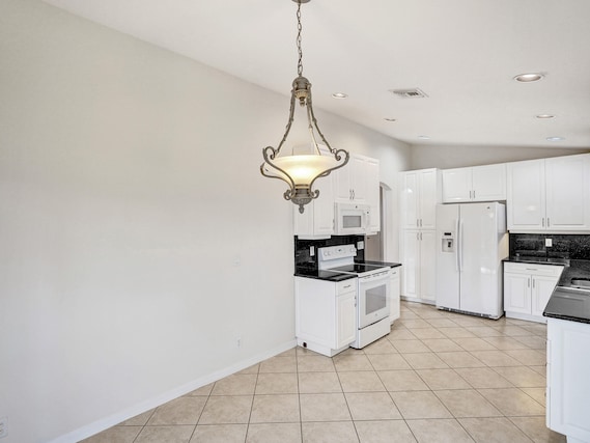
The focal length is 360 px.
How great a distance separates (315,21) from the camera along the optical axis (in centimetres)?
233

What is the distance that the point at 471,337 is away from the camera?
14.4 ft

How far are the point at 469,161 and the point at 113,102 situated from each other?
5.50 meters

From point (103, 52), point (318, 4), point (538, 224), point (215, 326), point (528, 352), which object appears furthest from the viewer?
point (538, 224)

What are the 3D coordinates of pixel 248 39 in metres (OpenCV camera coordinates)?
(-0.35, -1.35, 2.65)

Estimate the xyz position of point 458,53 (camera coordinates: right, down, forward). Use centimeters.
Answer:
(121, -124, 265)

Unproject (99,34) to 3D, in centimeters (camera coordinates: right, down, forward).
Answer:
(-139, -132, 251)

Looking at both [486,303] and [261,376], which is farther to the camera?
[486,303]

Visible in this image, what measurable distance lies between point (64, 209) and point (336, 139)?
130 inches

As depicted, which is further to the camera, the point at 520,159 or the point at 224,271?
the point at 520,159

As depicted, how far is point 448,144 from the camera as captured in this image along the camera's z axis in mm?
6154

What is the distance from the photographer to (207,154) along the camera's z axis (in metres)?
3.22

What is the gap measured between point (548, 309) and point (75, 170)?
327 cm

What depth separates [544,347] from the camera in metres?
4.02

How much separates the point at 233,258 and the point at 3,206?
1808 millimetres

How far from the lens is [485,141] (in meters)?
5.50

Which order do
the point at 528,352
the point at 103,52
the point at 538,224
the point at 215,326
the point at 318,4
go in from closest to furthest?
the point at 318,4 → the point at 103,52 → the point at 215,326 → the point at 528,352 → the point at 538,224

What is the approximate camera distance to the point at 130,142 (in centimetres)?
268

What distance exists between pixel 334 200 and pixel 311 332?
58.8 inches

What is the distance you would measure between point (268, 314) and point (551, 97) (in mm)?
3439

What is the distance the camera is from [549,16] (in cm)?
209

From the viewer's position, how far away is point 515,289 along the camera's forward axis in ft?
16.5

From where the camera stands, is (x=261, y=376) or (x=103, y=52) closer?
(x=103, y=52)
